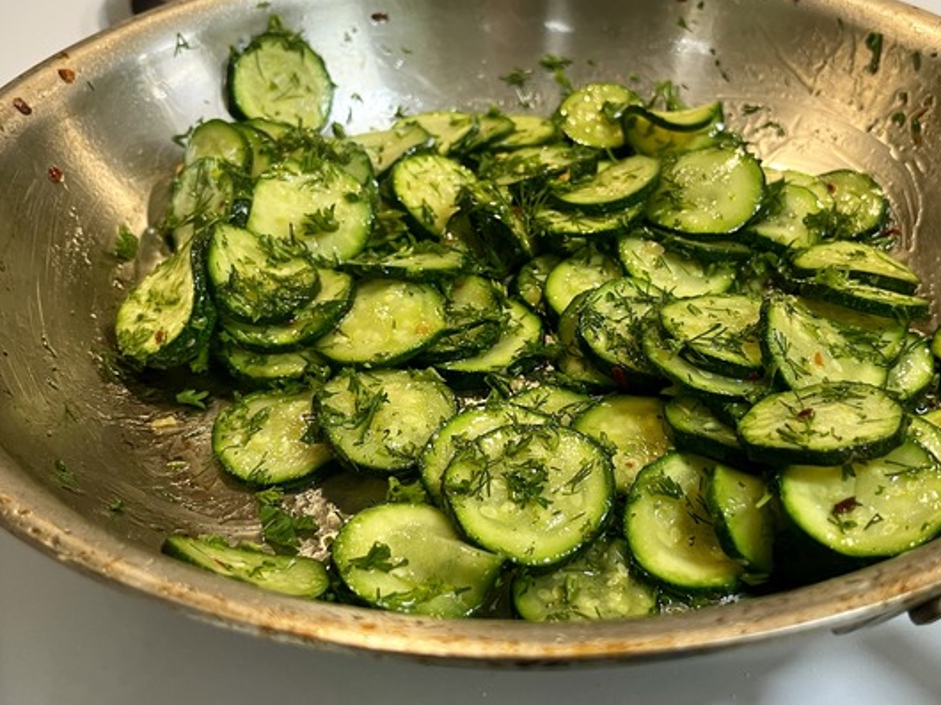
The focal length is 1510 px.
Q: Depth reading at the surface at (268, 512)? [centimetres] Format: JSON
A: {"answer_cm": 39.9}
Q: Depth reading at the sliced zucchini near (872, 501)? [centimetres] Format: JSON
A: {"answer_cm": 36.3}
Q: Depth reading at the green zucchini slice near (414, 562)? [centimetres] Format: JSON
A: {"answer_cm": 36.9}
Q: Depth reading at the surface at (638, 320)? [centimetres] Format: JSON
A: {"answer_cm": 42.6}
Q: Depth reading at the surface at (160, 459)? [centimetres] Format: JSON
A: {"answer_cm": 41.8}
